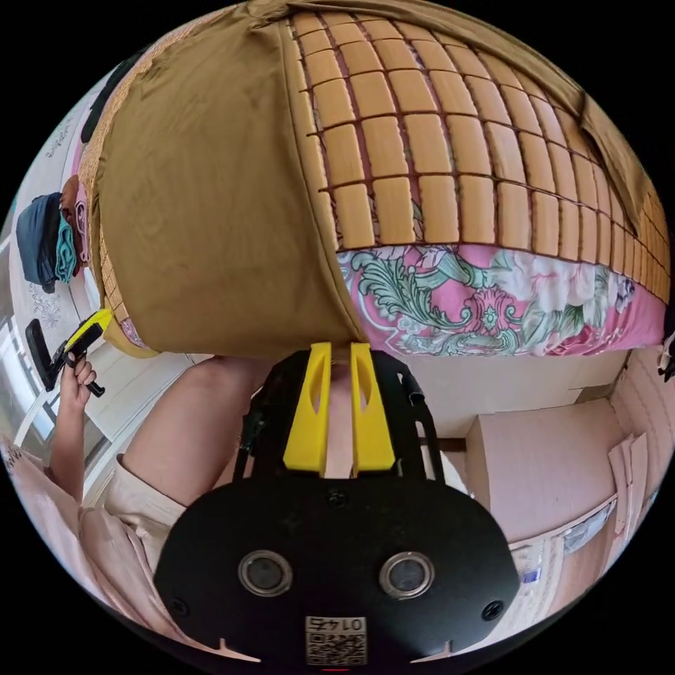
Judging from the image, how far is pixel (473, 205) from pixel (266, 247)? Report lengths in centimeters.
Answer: 12.5 centimeters.
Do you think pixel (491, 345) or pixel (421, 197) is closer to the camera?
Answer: Pixel (421, 197).
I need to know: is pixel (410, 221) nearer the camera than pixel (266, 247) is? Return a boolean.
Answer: True
